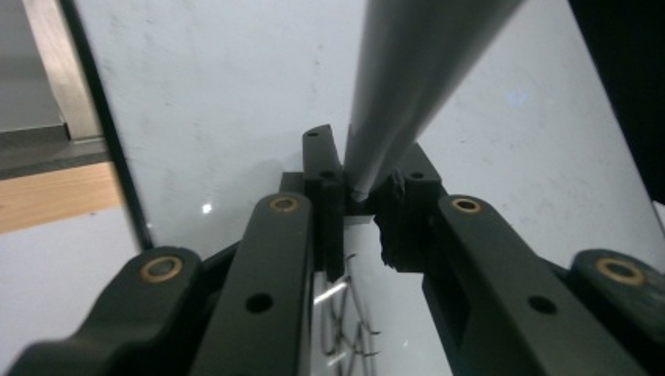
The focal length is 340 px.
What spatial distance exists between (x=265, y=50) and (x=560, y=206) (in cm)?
20.2

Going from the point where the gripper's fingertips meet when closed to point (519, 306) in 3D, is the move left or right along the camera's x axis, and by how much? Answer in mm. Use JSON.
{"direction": "right", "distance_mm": 24}

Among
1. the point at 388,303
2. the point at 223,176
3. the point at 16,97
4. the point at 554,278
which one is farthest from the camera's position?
the point at 16,97

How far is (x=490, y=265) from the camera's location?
0.200 ft

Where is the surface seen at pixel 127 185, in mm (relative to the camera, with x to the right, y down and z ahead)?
(-54, -1, 89)

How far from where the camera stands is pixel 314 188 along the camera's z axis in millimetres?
86

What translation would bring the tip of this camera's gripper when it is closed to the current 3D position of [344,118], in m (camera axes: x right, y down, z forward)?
(0.000, -0.023, 0.026)

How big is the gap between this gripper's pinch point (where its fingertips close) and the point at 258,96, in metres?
0.041

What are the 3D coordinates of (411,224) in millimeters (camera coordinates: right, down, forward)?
(21, 10, 89)

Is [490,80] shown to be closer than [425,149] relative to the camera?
No

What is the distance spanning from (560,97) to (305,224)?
0.268 m

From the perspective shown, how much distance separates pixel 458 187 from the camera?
6.39 inches

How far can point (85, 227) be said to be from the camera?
9.79 inches

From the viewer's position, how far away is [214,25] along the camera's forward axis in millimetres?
112

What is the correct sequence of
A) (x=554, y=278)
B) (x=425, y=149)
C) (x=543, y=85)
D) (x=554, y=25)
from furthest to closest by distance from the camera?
(x=554, y=25) → (x=543, y=85) → (x=425, y=149) → (x=554, y=278)

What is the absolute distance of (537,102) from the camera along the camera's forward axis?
232mm

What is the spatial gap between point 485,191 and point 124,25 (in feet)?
0.541

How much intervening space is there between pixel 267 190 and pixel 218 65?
44 millimetres

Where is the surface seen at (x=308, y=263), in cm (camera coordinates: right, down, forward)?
(-0.5, 1.4, 6.4)

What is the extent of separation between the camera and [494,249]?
0.065 metres

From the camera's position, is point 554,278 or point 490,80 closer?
point 554,278

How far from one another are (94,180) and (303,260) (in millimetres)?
339

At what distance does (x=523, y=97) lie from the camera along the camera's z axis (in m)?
0.223

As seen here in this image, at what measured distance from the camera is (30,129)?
123.3 cm

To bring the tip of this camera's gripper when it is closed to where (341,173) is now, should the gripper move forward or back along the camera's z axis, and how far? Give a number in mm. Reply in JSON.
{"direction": "back", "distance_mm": 18}

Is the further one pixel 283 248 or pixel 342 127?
pixel 342 127

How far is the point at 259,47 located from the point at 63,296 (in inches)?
7.86
